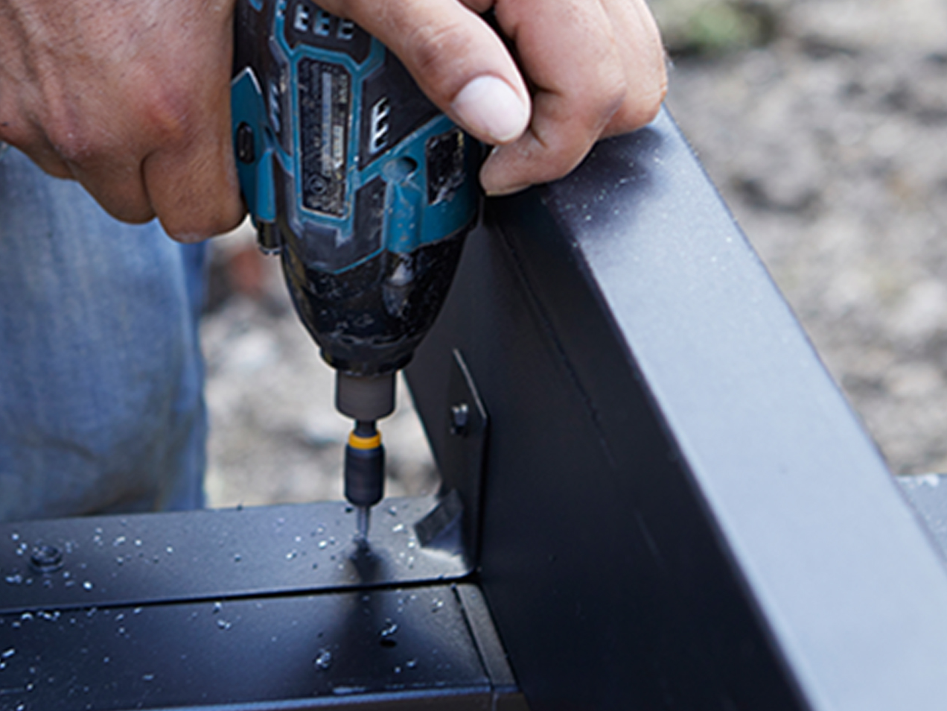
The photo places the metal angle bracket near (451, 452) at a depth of 30.1 inches.
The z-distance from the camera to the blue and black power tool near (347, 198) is 26.2 inches.
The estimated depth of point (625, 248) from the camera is 24.1 inches.
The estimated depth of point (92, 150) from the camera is 28.1 inches.
